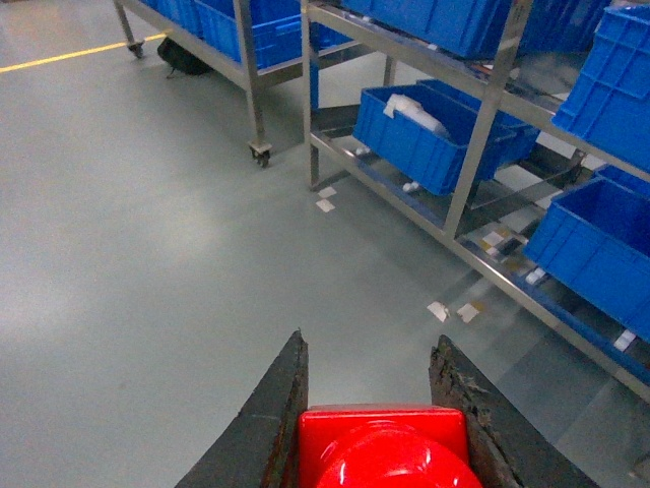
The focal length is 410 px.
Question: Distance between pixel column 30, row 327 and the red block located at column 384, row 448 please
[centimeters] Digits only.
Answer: 143.3

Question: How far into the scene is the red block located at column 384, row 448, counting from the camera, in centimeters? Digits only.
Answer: 7.0

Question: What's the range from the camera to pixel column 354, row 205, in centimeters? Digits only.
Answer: 156.1

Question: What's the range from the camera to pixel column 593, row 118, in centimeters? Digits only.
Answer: 59.3

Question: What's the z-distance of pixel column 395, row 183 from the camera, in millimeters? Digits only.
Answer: 1327

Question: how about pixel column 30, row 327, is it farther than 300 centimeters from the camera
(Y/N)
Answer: N

